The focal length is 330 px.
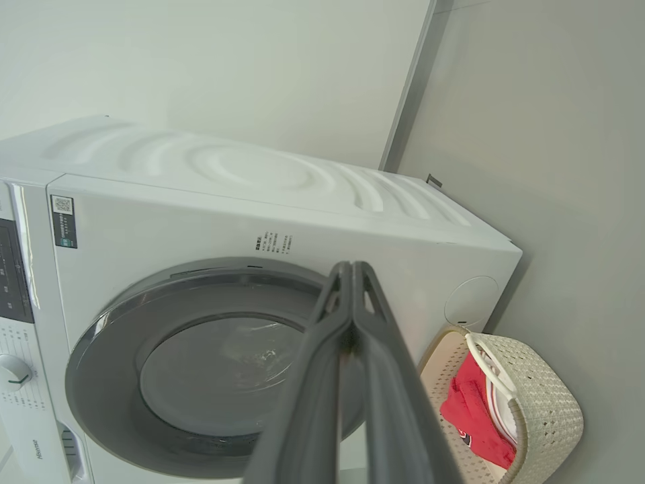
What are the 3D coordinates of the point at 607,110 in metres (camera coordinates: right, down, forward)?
(0.415, -0.193, 0.461)

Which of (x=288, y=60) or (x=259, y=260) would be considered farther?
(x=288, y=60)

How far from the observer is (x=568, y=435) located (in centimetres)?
36.8

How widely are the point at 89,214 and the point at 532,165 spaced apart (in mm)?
693

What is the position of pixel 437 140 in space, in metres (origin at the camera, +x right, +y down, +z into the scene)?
(0.327, -0.290, 0.949)

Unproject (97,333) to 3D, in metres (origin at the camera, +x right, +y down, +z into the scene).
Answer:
(-0.291, 0.118, 0.427)

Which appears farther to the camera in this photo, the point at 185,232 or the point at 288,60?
the point at 288,60

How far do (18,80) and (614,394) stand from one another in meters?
1.38

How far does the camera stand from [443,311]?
50.5 cm

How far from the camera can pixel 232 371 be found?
567mm

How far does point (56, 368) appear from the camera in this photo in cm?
49.6

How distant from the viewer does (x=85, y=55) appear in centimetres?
86.7

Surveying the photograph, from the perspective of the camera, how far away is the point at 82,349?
17.11 inches

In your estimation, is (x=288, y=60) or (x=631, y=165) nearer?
(x=631, y=165)

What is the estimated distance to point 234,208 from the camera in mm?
436

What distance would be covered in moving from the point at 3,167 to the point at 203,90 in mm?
590

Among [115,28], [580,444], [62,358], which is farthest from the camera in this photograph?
[115,28]

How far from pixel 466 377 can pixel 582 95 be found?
0.49 meters

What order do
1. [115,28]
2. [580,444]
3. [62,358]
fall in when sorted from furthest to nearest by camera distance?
[115,28]
[62,358]
[580,444]

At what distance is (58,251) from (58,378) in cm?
22.6

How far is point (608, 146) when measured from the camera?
45.4 cm

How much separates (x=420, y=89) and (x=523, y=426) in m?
0.89

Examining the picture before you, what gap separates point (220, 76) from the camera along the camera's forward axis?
911 millimetres
